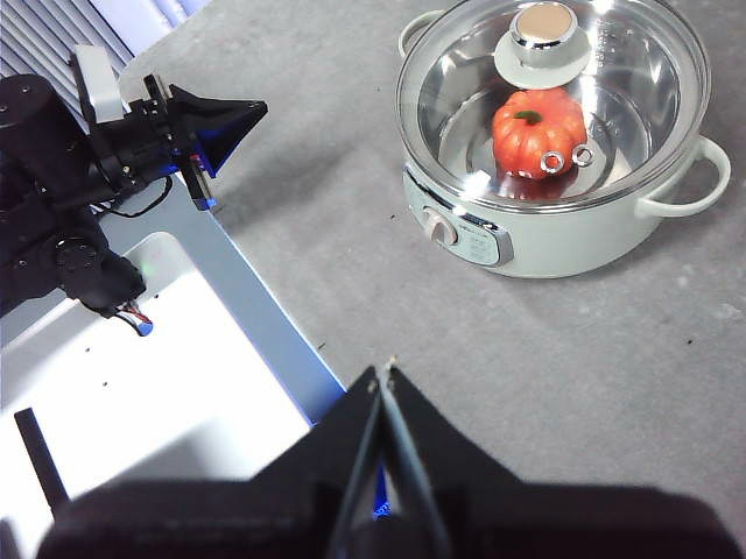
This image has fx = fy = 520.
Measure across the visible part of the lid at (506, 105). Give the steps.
Real size ~ 23.4 cm
Edges: (398, 105), (706, 105)
Size in the image = 706 - 398 = 308 px
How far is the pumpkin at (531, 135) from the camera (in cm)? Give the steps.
Real size ~ 7.8 cm
Edges: (493, 139), (587, 131)
Size in the image = sqrt((587 - 493)**2 + (139 - 131)**2) = 94 px
Distance from the camera = focal length * real size / size in the image = 520 * 7.8 / 94 = 43.1 cm
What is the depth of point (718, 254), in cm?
47.0
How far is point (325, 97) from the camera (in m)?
0.661
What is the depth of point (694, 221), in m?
0.487
